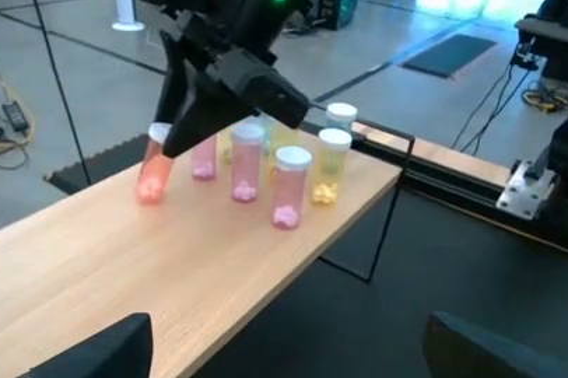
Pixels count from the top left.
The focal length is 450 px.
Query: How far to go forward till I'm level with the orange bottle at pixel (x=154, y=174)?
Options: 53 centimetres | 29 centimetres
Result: 29 centimetres
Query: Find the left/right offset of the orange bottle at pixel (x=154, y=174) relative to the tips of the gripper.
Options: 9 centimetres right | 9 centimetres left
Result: 9 centimetres left
